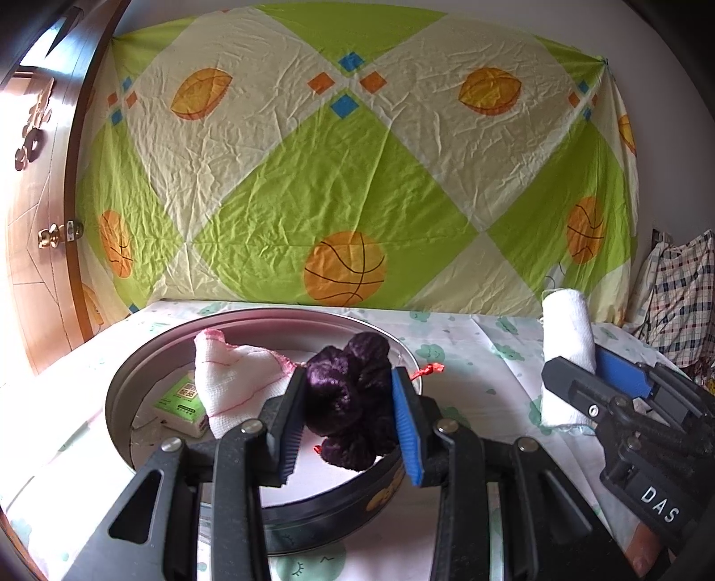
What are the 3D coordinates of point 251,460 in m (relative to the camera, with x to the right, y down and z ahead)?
(-0.028, 0.044, 0.066)

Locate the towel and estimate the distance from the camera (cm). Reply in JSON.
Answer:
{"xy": [565, 349], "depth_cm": 10.8}

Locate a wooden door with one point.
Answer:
[40, 246]

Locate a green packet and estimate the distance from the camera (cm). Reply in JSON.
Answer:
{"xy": [183, 402], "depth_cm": 19.4}

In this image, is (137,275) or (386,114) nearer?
(386,114)

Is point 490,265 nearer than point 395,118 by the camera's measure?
No

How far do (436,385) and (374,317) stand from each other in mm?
217

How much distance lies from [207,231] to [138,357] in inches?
12.67

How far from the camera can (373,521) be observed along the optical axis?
5.55 inches

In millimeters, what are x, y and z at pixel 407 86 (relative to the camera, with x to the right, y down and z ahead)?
(100, -381, 352)

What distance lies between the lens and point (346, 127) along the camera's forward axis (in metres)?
0.39

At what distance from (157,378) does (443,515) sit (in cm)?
28.7

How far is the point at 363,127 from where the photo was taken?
0.38 m

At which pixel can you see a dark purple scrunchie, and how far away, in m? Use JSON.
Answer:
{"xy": [352, 397], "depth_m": 0.103}

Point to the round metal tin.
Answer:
(120, 393)

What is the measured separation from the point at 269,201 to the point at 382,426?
0.43 m

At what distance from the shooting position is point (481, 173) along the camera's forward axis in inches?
15.85

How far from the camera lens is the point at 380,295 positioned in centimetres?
50.9

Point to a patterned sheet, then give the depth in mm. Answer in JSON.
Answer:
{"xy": [349, 170], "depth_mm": 411}

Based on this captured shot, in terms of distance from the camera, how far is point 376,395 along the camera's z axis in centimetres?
11.1

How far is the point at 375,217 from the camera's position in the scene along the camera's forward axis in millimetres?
438

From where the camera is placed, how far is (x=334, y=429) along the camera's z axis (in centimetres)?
10.1

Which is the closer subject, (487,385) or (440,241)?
(487,385)
